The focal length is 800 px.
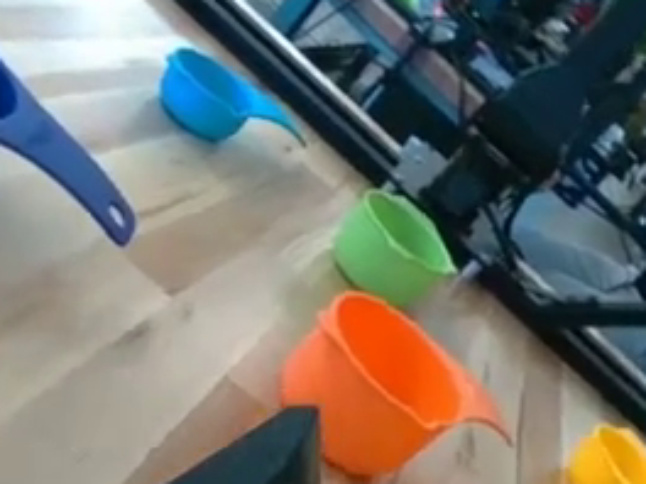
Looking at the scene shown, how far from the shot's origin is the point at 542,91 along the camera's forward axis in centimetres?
68.8

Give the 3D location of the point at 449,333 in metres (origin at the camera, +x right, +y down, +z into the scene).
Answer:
(0.098, 0.071, 0.604)

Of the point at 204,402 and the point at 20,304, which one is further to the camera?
the point at 204,402

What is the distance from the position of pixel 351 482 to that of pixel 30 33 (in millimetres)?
341

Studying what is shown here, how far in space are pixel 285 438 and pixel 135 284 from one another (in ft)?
1.024

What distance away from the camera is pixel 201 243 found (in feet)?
1.524

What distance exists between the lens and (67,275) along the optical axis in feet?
1.203

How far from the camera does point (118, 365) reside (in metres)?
0.343

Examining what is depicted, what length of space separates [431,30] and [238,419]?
1.609 m

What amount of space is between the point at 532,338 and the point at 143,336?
17.92 inches

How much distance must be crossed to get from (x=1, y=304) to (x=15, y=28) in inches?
9.64

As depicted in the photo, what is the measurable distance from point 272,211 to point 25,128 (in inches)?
9.19

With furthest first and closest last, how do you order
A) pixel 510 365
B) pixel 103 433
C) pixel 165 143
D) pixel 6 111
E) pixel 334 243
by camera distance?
pixel 510 365 → pixel 334 243 → pixel 165 143 → pixel 6 111 → pixel 103 433

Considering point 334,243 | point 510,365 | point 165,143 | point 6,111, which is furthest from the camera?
point 510,365

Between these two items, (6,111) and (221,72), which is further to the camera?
(221,72)

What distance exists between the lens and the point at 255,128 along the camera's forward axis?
2.151 ft

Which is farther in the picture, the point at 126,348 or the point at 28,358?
the point at 126,348

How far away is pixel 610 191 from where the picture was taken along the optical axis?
2.234 m

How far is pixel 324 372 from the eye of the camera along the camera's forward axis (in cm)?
37.1

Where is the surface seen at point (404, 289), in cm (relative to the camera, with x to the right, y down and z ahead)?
(5.9, 3.4, 55.4)

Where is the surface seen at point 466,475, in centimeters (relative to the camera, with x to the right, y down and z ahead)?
(8.5, 13.9, 45.6)

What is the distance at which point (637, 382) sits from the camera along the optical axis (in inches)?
30.96

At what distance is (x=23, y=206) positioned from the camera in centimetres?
38.3
